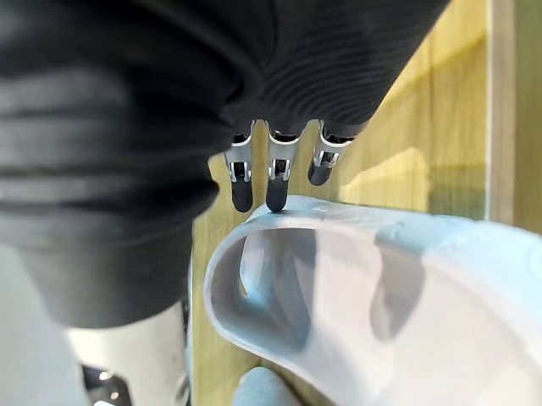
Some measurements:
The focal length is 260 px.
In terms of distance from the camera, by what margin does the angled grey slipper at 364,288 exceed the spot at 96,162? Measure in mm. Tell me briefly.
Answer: That's about 84 mm.
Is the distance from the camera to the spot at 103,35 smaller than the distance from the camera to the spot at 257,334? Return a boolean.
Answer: True
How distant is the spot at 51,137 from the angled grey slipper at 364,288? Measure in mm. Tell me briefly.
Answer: 126 mm
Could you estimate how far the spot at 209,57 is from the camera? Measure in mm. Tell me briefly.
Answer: Estimated at 42 mm.
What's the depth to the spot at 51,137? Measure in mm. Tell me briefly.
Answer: 36 mm.
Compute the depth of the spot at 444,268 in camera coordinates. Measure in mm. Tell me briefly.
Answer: The depth is 83 mm.
